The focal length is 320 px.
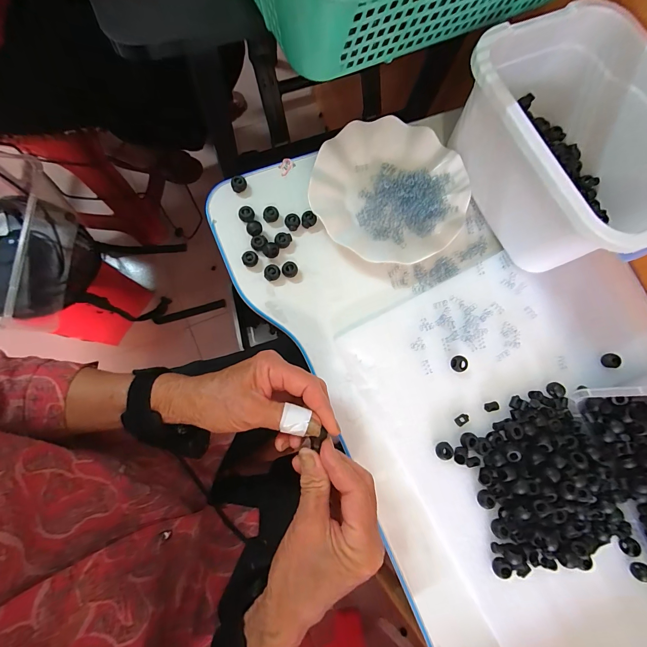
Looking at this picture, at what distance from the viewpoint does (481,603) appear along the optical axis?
1.057ft

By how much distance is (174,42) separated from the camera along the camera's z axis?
0.941 feet

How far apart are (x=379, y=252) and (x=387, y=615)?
3.540 ft

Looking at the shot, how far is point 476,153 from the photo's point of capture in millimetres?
369

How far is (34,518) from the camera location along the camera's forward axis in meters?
0.22

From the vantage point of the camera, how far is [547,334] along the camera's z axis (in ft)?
1.23

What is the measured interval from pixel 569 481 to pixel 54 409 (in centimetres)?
49.5

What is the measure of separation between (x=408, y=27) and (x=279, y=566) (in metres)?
0.45

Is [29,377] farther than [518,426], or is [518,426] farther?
[518,426]

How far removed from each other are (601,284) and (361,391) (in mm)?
316

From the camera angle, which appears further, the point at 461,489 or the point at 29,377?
the point at 461,489

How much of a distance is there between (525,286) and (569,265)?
0.06 meters

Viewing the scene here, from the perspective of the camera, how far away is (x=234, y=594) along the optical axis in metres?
0.27

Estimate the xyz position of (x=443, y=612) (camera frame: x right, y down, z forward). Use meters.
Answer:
(0.123, 0.295, 0.323)

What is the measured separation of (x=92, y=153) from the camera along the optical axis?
664 millimetres

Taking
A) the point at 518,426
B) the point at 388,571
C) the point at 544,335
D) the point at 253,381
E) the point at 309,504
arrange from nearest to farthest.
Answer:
the point at 309,504, the point at 253,381, the point at 518,426, the point at 544,335, the point at 388,571

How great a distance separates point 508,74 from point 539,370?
34.9 centimetres

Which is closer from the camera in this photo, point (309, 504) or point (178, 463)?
point (309, 504)

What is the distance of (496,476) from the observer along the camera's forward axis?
33.4 centimetres

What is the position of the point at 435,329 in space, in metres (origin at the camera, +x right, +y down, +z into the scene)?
(0.127, 0.007, 0.362)

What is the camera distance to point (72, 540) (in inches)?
9.68

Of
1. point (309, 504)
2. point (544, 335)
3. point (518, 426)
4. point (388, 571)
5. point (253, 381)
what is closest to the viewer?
point (309, 504)

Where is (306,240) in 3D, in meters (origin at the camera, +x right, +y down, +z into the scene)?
(-0.021, -0.099, 0.380)
